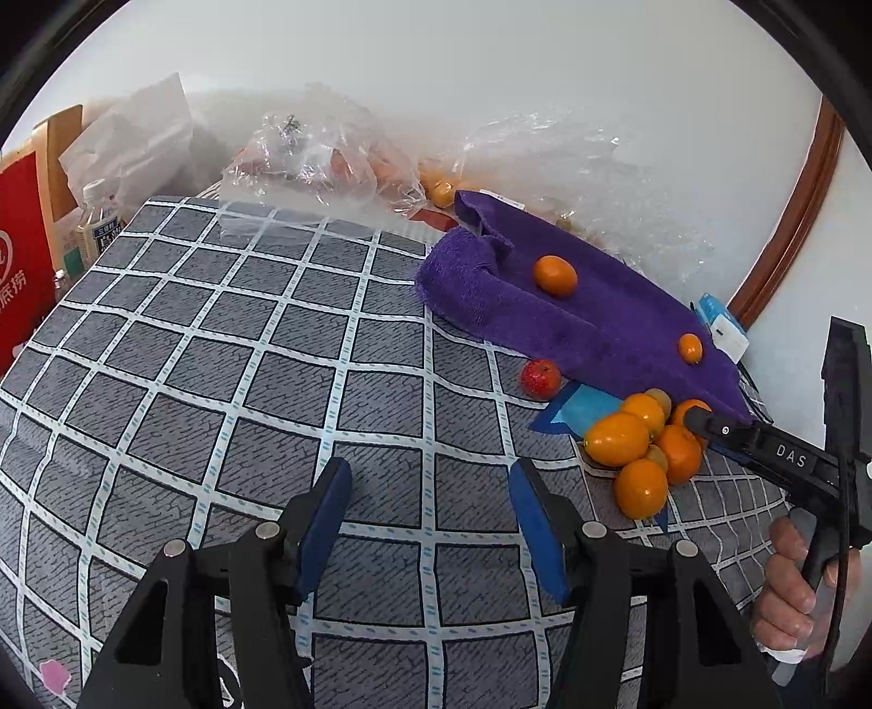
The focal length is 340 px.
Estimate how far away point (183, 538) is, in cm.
8.1
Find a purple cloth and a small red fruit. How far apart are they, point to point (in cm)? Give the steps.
Purple cloth: pixel (606, 306), depth ≈ 30.8 cm
Small red fruit: pixel (540, 375), depth ≈ 17.6 cm
Gap across the image ≈ 14.2 cm
Depth gap = 30.8 - 17.6 = 13.2 cm
Straight-line distance = sqrt(gap across the image^2 + depth gap^2) = sqrt(14.2^2 + 13.2^2) = 19.4 cm
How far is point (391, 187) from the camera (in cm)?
25.1
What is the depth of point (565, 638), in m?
0.095
